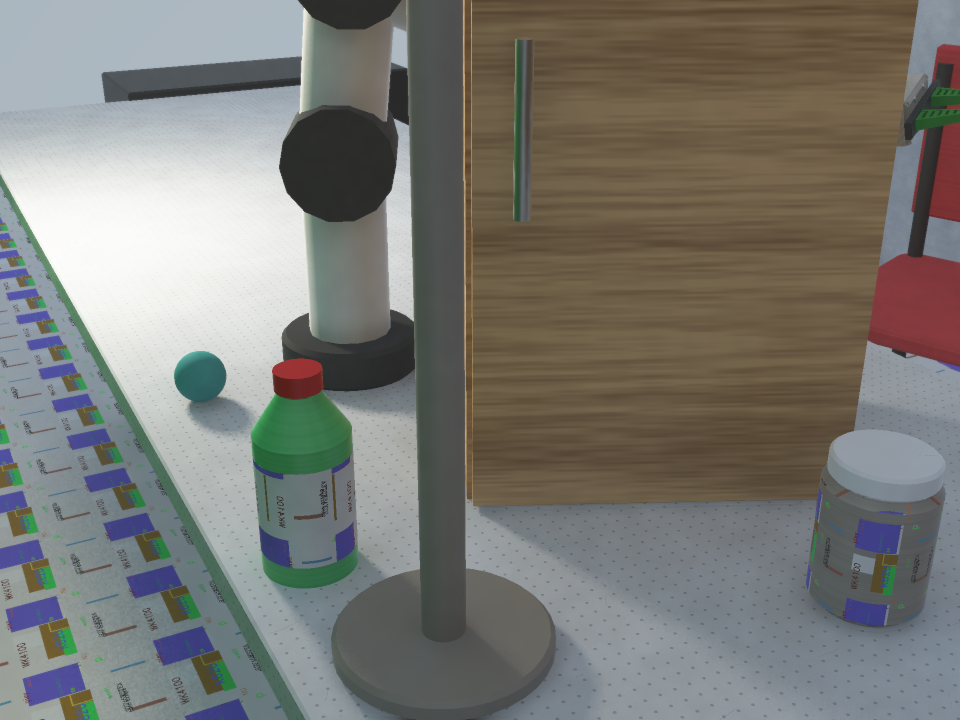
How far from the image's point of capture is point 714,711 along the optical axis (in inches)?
24.30

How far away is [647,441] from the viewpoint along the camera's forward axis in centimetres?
78.9

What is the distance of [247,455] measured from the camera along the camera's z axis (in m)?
0.878

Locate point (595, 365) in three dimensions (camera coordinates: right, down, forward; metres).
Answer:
(0.077, 0.004, 0.764)

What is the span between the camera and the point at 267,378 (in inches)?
39.58

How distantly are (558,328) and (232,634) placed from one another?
1288mm

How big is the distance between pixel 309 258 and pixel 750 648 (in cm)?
50.0

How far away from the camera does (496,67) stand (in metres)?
0.682

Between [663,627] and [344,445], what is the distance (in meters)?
0.221

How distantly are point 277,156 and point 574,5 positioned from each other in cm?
112.8

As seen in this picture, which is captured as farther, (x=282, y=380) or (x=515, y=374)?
(x=515, y=374)

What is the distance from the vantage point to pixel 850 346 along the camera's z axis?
30.16 inches

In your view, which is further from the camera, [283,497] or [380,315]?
[380,315]

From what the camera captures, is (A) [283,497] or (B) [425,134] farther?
(A) [283,497]

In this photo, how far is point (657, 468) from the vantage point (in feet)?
2.619

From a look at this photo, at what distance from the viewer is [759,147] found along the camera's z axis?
0.708 m

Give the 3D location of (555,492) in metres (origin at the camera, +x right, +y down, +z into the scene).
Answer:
(0.053, 0.093, 0.803)
